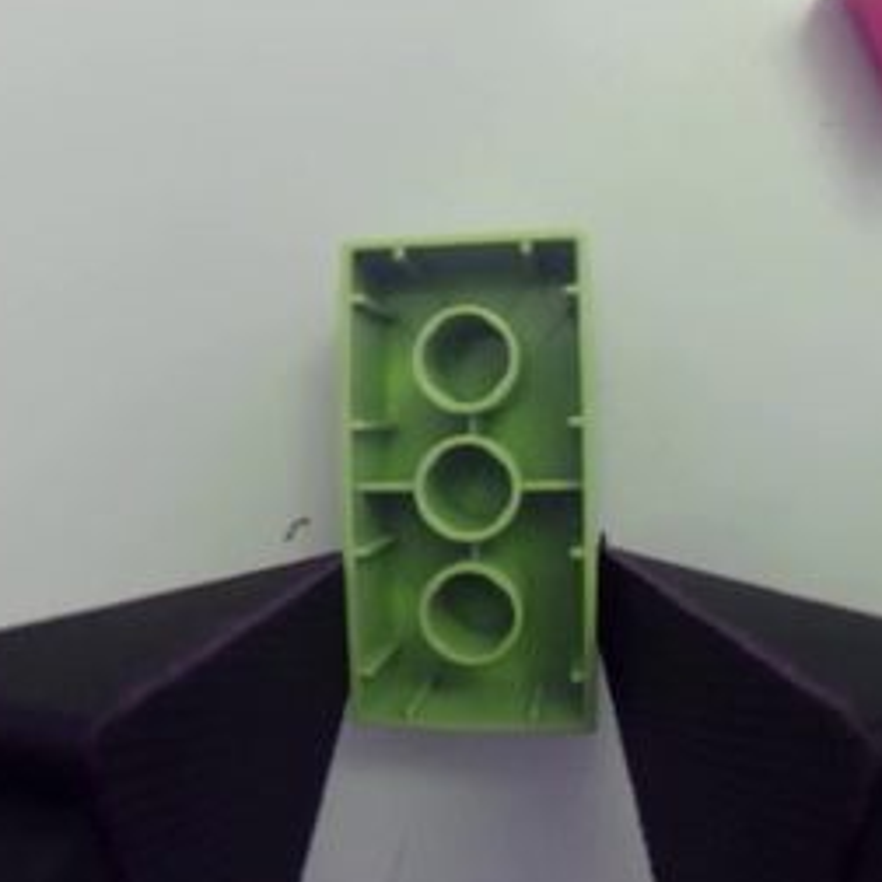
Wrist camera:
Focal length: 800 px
the lime green brick located at (467, 418) aperture needed = 30 mm
the lime green brick located at (467, 418) length estimate = 62 mm
